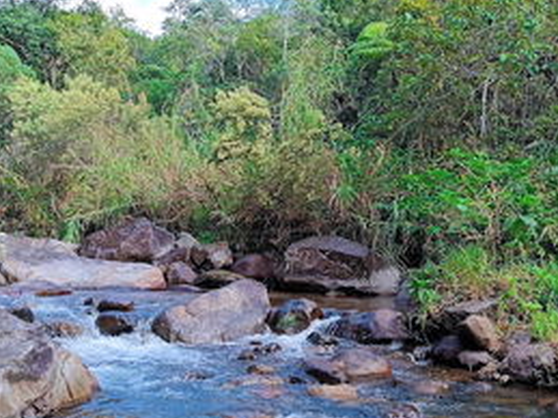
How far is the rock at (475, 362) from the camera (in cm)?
744.5
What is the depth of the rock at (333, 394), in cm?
650.8
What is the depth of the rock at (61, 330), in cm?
801.6
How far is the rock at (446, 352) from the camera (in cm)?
780.1
